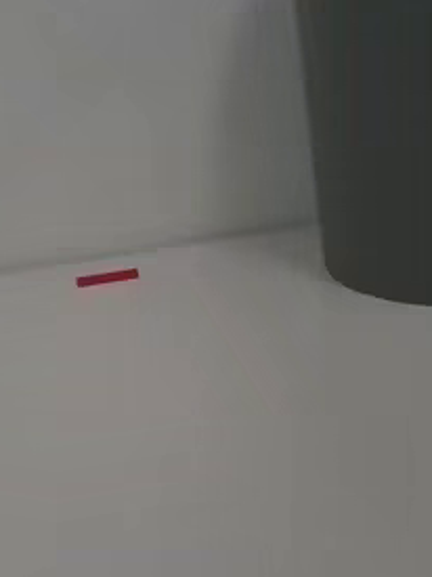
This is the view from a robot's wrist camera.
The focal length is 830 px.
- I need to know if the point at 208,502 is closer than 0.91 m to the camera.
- yes
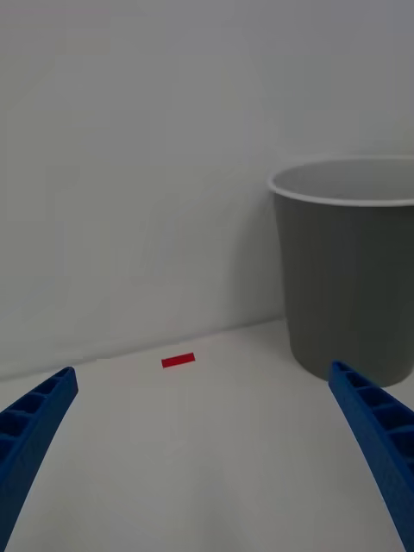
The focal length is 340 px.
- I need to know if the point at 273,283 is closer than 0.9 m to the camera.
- yes
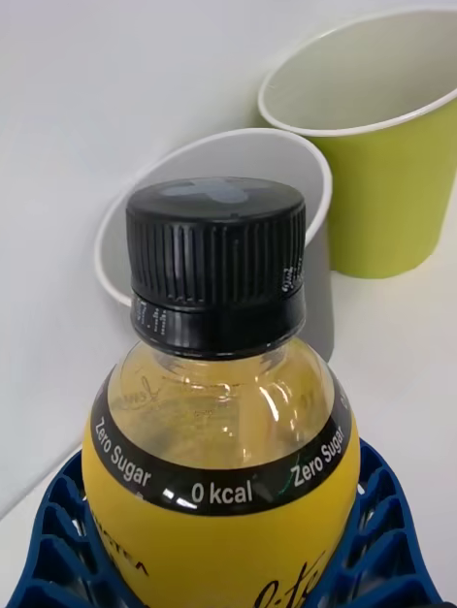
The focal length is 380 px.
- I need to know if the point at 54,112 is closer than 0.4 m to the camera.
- yes
